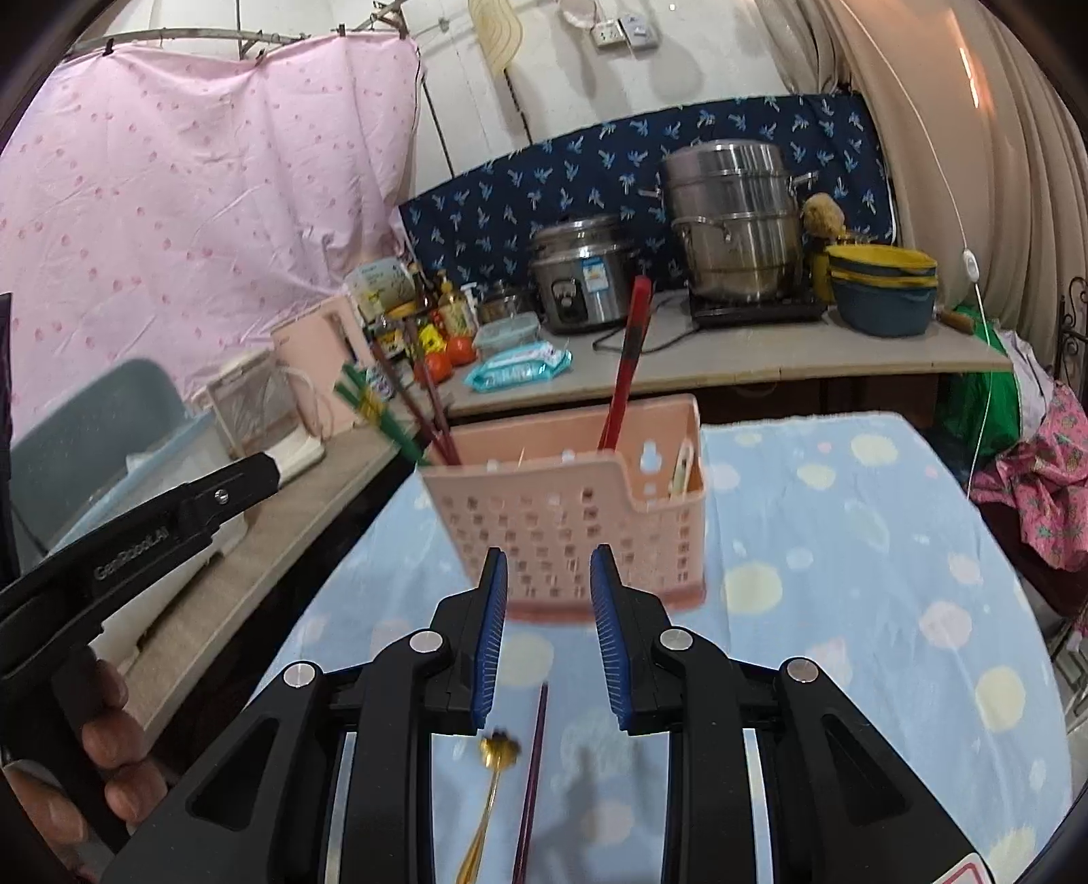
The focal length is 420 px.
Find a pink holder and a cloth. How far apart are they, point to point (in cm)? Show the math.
Pink holder: pixel (534, 489), depth: about 25.1 cm
Cloth: pixel (848, 551), depth: about 27.9 cm
Gap in the image plane: about 26.4 cm
Depth gap = 27.9 - 25.1 = 2.8 cm
Straight-line distance = sqrt(gap in the image plane^2 + depth gap^2) = sqrt(26.4^2 + 2.8^2) = 26.5 cm
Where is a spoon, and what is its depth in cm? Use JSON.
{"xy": [500, 750], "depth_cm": 22.1}
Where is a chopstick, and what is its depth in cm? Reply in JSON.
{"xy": [542, 704], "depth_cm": 25.1}
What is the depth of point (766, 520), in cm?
34.1
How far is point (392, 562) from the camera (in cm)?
41.7
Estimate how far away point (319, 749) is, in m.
0.05
